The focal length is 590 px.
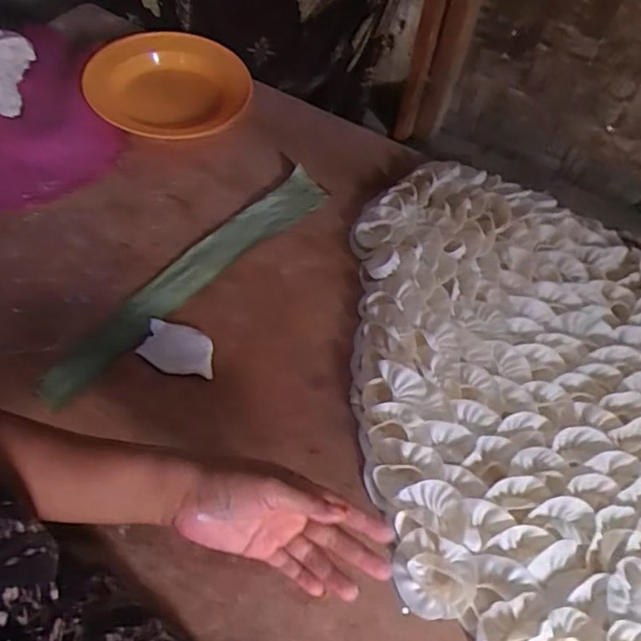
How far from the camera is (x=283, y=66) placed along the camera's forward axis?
864 mm

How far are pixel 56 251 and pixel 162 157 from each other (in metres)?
0.194

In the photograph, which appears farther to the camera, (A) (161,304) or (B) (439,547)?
(A) (161,304)

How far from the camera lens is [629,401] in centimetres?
60.6

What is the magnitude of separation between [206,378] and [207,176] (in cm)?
29.7

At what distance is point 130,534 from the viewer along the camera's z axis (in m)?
0.527

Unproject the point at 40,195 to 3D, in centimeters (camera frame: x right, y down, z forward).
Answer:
(-34.2, -15.2, 70.9)

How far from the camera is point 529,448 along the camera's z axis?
57.1 cm

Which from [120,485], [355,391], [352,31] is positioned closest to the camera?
[120,485]

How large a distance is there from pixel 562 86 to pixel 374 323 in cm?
50.3

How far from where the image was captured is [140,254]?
68.9cm

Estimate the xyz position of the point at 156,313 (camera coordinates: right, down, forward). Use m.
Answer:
(-0.181, -0.008, 0.649)

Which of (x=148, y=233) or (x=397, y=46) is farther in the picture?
(x=397, y=46)

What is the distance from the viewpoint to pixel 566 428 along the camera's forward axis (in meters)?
0.585

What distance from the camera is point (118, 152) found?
747 mm

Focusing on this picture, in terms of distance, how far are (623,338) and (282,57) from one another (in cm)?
59.3

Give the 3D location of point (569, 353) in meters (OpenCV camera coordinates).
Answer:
(0.265, 0.035, 0.641)

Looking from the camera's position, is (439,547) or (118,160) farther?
(118,160)

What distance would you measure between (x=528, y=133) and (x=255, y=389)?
62.9 cm

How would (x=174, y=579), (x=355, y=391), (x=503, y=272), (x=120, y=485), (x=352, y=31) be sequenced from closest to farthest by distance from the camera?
(x=120, y=485) → (x=174, y=579) → (x=355, y=391) → (x=503, y=272) → (x=352, y=31)

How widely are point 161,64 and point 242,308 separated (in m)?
0.430

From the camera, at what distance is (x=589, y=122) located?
88.6cm

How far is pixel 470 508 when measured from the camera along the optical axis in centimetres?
53.4
